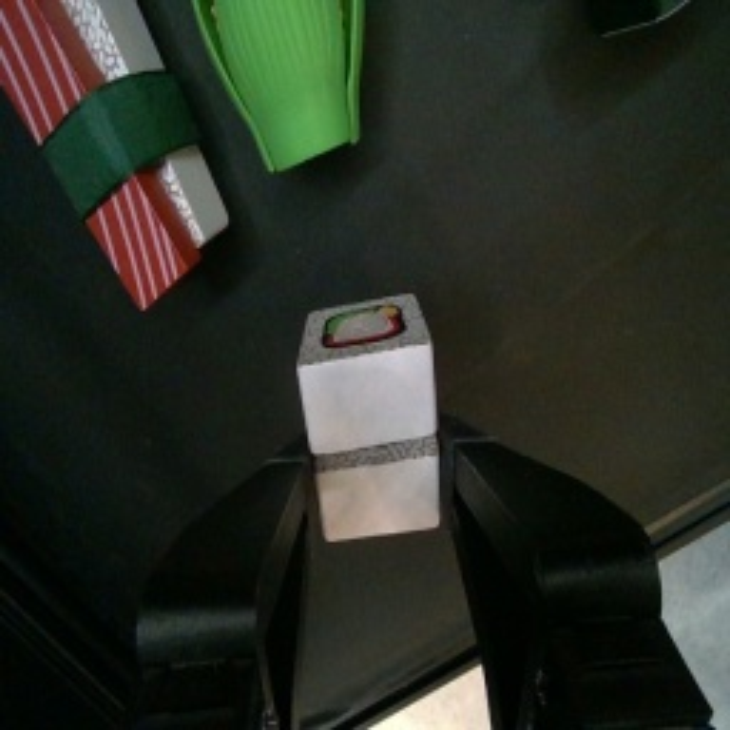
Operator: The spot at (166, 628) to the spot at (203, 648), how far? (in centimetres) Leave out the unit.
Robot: 0.6
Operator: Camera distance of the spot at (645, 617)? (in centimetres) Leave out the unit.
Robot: 7.2
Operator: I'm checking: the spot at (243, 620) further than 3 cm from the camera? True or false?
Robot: true
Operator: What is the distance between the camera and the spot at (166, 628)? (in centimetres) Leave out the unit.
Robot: 6.9
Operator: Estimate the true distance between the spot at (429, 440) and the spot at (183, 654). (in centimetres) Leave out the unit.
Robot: 7.3
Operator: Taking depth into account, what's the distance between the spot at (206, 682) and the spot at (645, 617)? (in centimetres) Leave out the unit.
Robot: 7.1
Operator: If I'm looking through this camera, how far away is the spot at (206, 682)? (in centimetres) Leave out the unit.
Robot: 6.9
